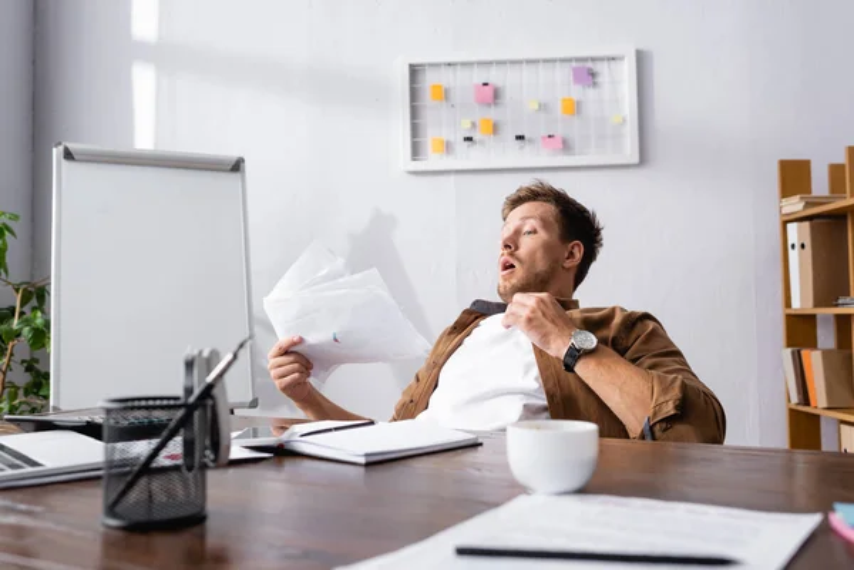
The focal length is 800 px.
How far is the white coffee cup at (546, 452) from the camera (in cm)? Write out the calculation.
Edges: (505, 452), (599, 452)
Real size across the line of sight ≈ 8.7 cm
Size in the image = 599 − 505 = 94 px
Depth = focal length × real size ÷ size in the image = 800 × 8.7 ÷ 94 = 74.0 cm
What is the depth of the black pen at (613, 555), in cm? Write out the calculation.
Edges: (454, 549), (738, 562)
Real size across the line of sight ≈ 19.6 cm
Size in the image = √((738 − 454)² + (562 − 549)²) = 284 px
Depth = focal length × real size ÷ size in the image = 800 × 19.6 ÷ 284 = 55.2 cm
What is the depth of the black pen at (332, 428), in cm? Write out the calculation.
Edges: (299, 434), (375, 422)
Real size across the line of sight ≈ 11.3 cm
Size in the image = √((375 − 299)² + (434 − 422)²) = 77 px
Depth = focal length × real size ÷ size in the image = 800 × 11.3 ÷ 77 = 117.4 cm
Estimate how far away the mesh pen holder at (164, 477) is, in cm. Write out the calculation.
Edges: (154, 396), (154, 529)
Real size across the line of sight ≈ 11.2 cm
Size in the image = 529 − 396 = 133 px
Depth = focal length × real size ÷ size in the image = 800 × 11.2 ÷ 133 = 67.4 cm
